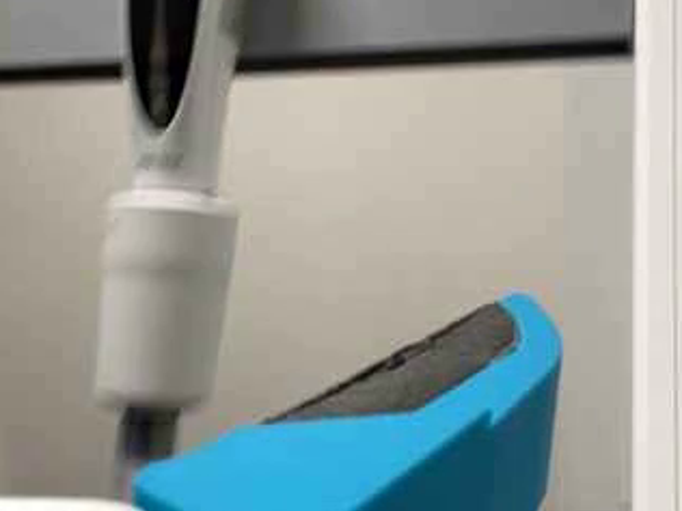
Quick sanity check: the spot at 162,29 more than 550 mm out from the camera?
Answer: No
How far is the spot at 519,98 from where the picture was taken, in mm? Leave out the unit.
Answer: 936
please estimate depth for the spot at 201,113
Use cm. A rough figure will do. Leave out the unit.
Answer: 26
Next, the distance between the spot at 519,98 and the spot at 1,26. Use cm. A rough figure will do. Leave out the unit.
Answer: 69
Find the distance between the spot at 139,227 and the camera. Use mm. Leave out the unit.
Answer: 255
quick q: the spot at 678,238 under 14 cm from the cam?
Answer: No
